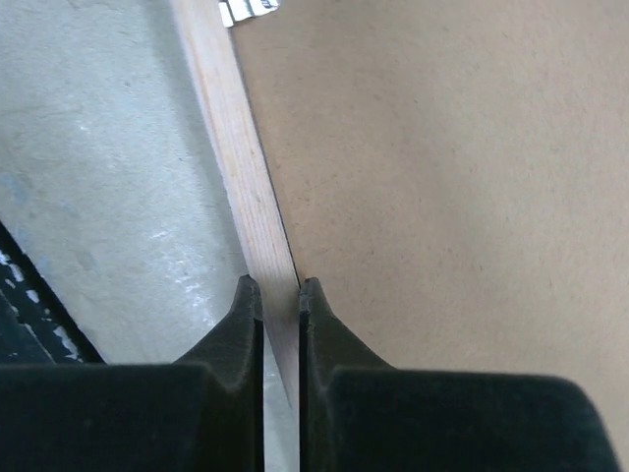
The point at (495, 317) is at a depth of 176 mm.
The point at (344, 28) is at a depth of 140 mm.
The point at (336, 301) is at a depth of 163 mm.
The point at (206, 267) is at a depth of 160 mm.
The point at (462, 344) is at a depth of 176 mm.
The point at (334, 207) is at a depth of 155 mm.
